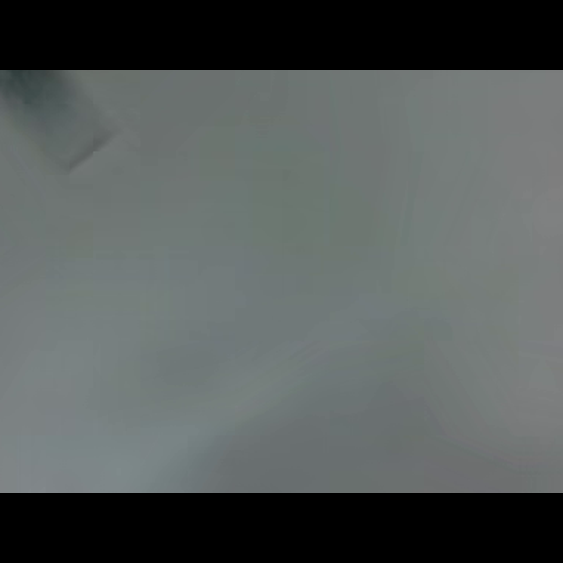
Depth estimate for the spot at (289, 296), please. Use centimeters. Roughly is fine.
Roughly 20 centimeters.

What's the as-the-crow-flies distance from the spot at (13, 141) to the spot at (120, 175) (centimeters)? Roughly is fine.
Close to 3 centimeters.

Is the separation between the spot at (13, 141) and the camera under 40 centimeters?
Yes

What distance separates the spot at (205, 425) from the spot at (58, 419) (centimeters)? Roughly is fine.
About 3 centimeters, straight-line.

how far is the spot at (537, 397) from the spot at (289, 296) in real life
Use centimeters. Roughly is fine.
Best guess: 6 centimeters.

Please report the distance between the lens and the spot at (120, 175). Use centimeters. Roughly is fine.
Roughly 21 centimeters.

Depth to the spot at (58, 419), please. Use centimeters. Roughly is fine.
About 20 centimeters.

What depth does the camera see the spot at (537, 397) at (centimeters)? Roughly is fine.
I'd say 20 centimeters.

